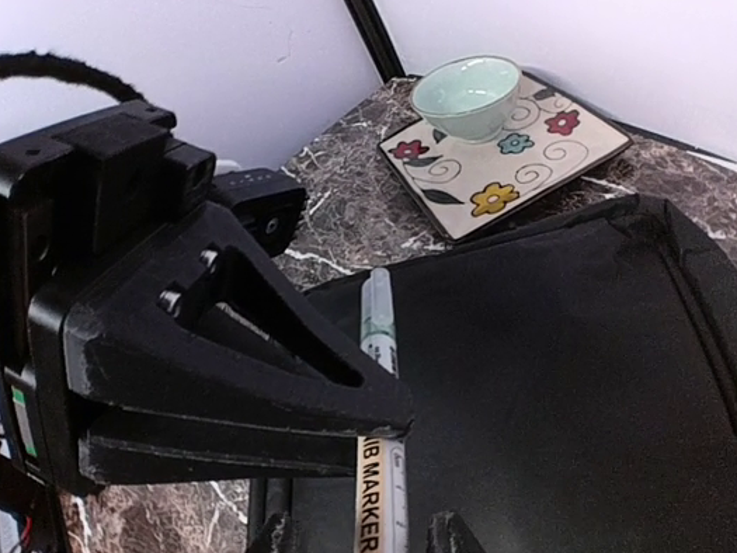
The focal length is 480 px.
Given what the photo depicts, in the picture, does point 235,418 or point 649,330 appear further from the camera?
point 649,330

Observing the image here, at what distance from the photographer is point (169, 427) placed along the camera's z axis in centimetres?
9.9

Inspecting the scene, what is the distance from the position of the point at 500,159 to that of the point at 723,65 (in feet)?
0.801

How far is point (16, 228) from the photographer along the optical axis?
0.239 ft

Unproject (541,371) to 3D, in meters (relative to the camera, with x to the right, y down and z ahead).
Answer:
(0.090, 0.049, 0.237)

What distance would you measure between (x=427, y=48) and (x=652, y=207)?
1.592 feet

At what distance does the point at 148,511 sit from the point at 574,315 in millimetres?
386

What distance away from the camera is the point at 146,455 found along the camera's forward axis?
0.098 metres

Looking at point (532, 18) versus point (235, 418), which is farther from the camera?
point (532, 18)

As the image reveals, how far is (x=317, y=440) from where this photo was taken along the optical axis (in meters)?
0.108

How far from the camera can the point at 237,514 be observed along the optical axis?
13.29 inches

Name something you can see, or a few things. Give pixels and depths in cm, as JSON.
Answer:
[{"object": "flowered square plate", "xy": [543, 155], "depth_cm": 44.5}, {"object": "pale green bowl", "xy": [466, 93], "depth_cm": 50.0}, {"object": "marker", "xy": [382, 505], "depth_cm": 9.4}]

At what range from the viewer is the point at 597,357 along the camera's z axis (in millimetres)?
230

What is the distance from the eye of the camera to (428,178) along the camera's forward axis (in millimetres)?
484

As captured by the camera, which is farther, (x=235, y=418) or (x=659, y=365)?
(x=659, y=365)

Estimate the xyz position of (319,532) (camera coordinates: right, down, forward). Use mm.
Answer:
(-27, 141, 238)

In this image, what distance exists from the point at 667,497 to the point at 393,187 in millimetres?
414

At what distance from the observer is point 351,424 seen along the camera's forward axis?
0.345 feet
